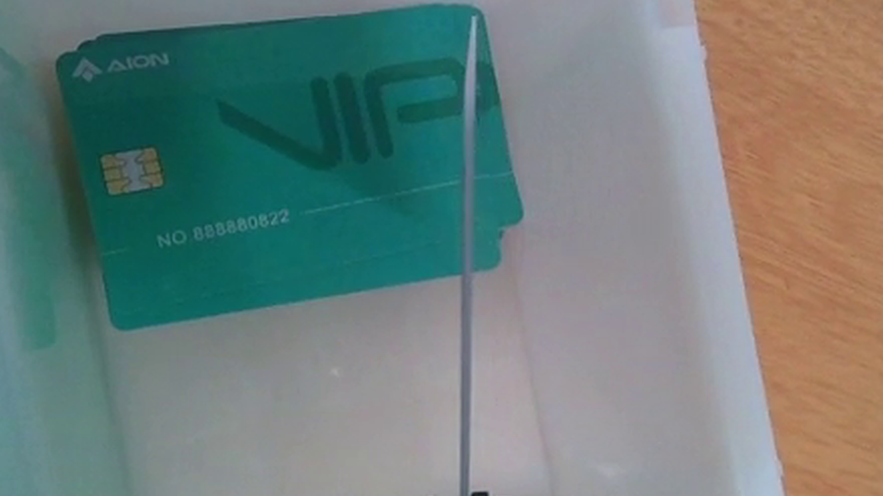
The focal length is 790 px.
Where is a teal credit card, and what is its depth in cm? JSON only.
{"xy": [267, 163], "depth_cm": 16.8}
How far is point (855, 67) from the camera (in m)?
0.244
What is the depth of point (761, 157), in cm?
23.1
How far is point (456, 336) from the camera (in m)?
0.196
